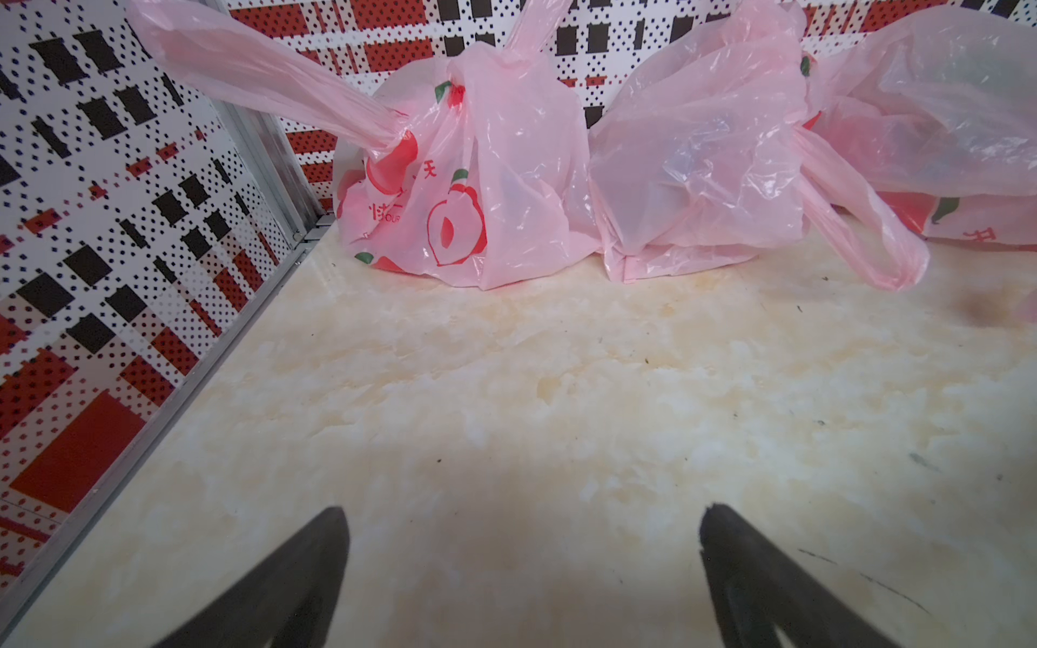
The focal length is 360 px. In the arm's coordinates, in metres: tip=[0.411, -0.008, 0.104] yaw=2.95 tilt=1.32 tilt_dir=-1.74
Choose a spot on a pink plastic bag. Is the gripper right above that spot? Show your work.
Pink plastic bag: at (711, 174)
Spot straight below the gripper: (540, 616)
Gap right in the picture ≈ 0.122 m
Gap up in the picture ≈ 0.192 m
Picture right, in the arm's axes = (cos(yaw), sin(yaw)) = (cos(2.95), sin(2.95)) = (-0.982, 0.190)
Picture up, in the arm's axes = (-sin(yaw), cos(yaw)) = (-0.190, -0.982)
Move = gap right × picture right + gap up × picture up = 0.122 × (-0.982, 0.190) + 0.192 × (-0.190, -0.982) = (-0.156, -0.165) m
New position = tip + move = (0.411, -0.008) + (-0.156, -0.165) = (0.255, -0.173) m
Distance to move = √((-0.156)² + (-0.165)²) = 0.227 m
Lined up (within 0.02 m)? 0.227 ≥ 0.02, so no
